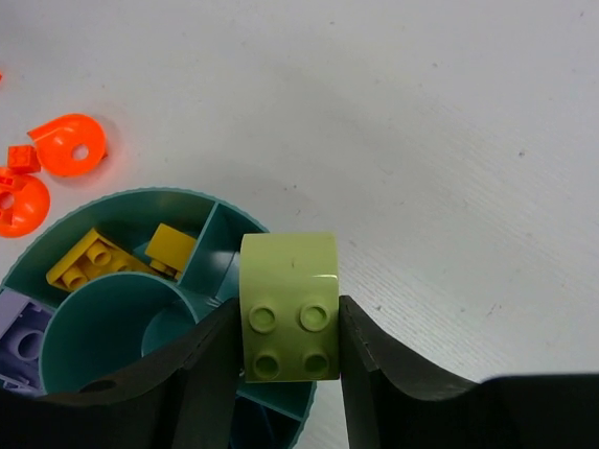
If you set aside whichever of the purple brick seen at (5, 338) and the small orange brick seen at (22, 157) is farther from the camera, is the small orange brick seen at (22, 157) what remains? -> no
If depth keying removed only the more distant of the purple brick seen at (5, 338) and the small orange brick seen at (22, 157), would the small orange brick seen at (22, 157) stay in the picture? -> no
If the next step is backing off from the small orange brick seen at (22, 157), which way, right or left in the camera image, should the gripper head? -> right
